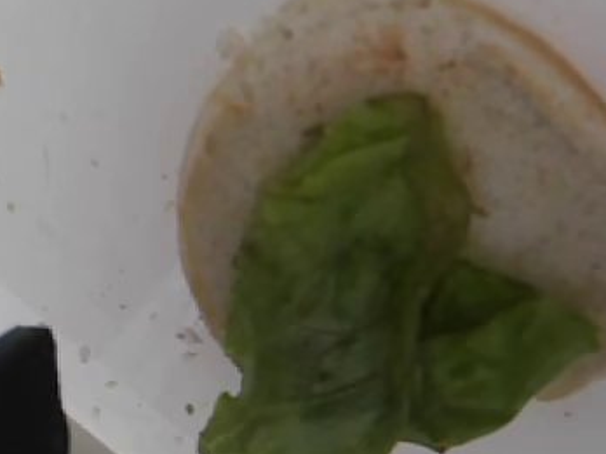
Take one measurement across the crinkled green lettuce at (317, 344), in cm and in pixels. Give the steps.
Actual span ≈ 6.2 cm
Opposite edges: (204, 429), (468, 232)
Span in the image = sqrt((468 - 204)^2 + (429 - 232)^2) = 329 px
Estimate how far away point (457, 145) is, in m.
0.144
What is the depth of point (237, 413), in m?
0.154
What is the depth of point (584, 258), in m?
0.146
